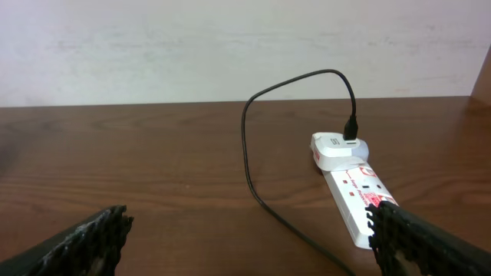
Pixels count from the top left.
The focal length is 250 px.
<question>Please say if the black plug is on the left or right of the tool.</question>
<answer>right</answer>
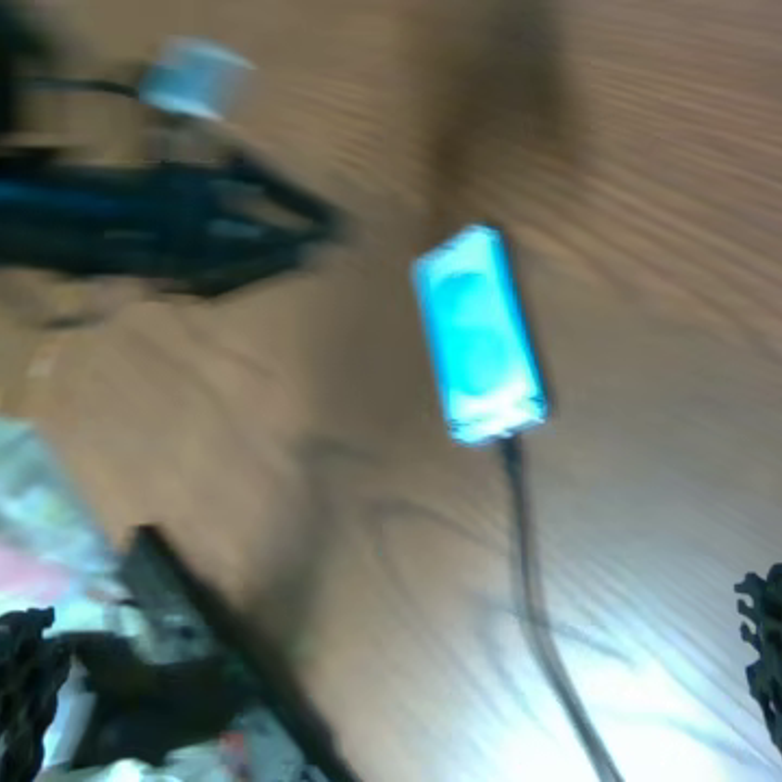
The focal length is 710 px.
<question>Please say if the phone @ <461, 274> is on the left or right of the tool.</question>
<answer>right</answer>
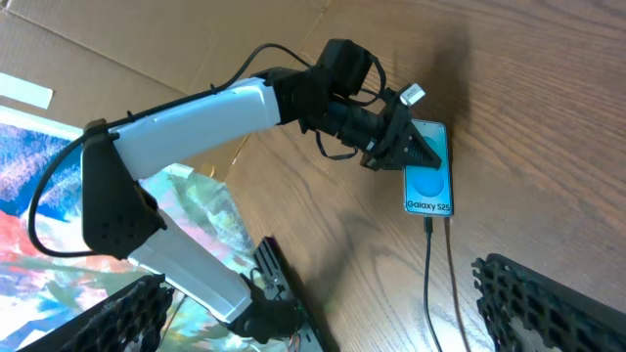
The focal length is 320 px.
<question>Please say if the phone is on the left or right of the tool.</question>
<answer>right</answer>
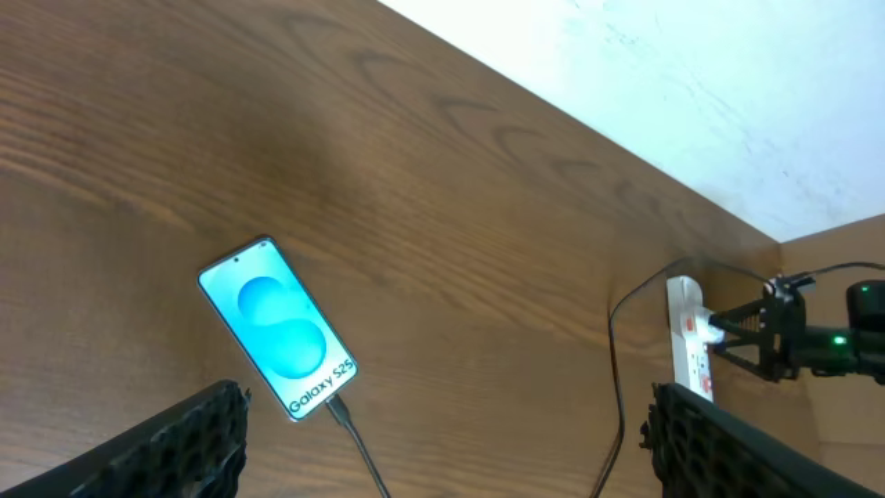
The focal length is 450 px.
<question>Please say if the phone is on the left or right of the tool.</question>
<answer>left</answer>
